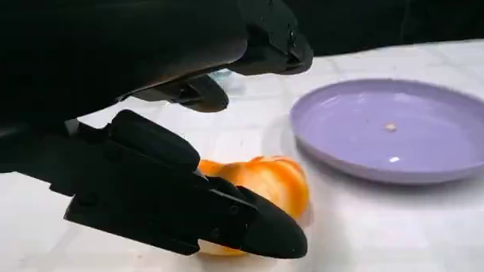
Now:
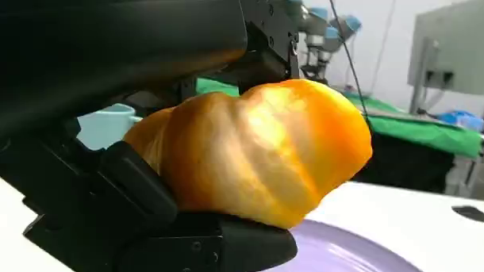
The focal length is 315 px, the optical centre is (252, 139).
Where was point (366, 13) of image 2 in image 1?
out of view
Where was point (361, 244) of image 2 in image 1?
[423, 88]
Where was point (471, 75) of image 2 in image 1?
out of view
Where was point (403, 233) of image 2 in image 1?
[460, 77]
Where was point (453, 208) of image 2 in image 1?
out of view
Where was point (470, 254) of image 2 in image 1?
out of view
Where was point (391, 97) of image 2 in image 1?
out of view
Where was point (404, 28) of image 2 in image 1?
out of view
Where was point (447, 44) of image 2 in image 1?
out of view
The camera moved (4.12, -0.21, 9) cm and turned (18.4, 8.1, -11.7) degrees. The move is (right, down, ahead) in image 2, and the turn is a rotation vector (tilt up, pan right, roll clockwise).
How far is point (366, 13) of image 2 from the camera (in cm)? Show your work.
Same point in image 1: out of view, so can't triangulate
Depth by eye ~ 195.0 cm
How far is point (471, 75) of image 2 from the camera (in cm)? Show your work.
Same point in image 1: out of view, so can't triangulate
Depth by eye ~ 113.0 cm
